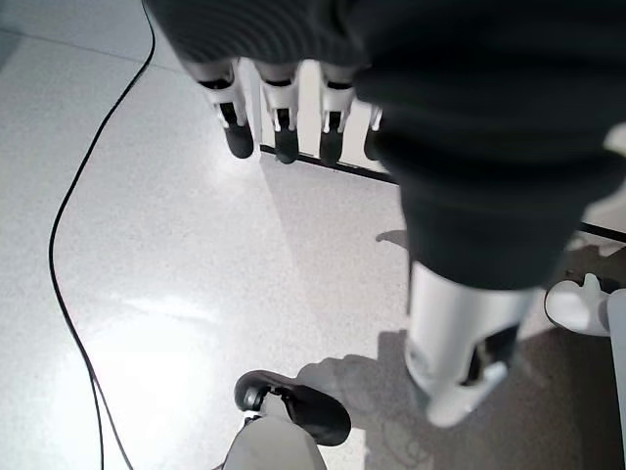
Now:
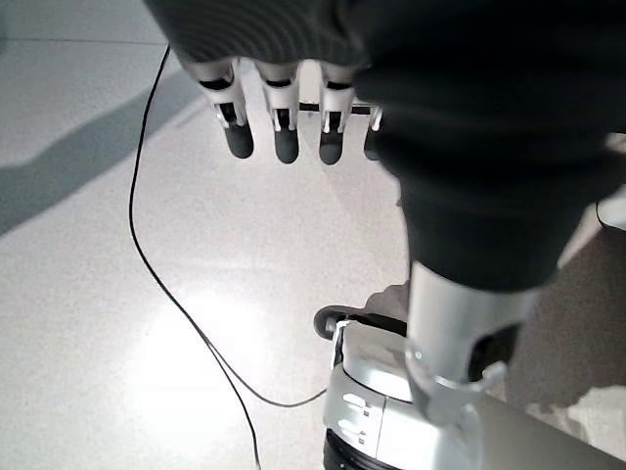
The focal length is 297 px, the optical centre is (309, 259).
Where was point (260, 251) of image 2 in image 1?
[192, 294]
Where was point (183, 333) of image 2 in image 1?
[79, 380]
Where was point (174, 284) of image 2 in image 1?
[82, 320]
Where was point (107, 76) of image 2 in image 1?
[69, 82]
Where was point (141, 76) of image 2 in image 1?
[106, 89]
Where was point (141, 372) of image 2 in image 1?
[17, 421]
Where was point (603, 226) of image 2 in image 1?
[550, 320]
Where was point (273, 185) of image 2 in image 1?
[222, 225]
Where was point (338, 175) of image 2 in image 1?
[294, 225]
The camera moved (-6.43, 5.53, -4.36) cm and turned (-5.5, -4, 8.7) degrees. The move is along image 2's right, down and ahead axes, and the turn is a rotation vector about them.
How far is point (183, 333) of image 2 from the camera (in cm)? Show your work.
Match in image 1: (79, 380)
Lens distortion: small
Corrected for the turn = (79, 380) rotated by (5.5, 4, -8.7) degrees = (135, 372)
Parallax in x = 135 - 183 = -48 px
Pixels from centre = 135 - 309 = -174 px
Depth = (focal length * move right - pixels from centre * move ahead) / parallax = (297 * (-6.43) - (-174) * (-4.36)) / (-48) = (-1909.71 - 758.64) / (-48) = -2668.35 / (-48) = 55.6 cm
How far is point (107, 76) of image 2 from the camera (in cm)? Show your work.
Match in image 1: (69, 82)
Lens distortion: small
Corrected for the turn = (69, 82) rotated by (5.5, 4, -8.7) degrees = (64, 91)
Parallax in x = 64 - 107 = -43 px
Pixels from centre = 64 - 309 = -245 px
Depth = (focal length * move right - pixels from centre * move ahead) / parallax = (297 * (-6.43) - (-245) * (-4.36)) / (-43) = (-1909.71 - 1068.2) / (-43) = -2977.91 / (-43) = 69.3 cm
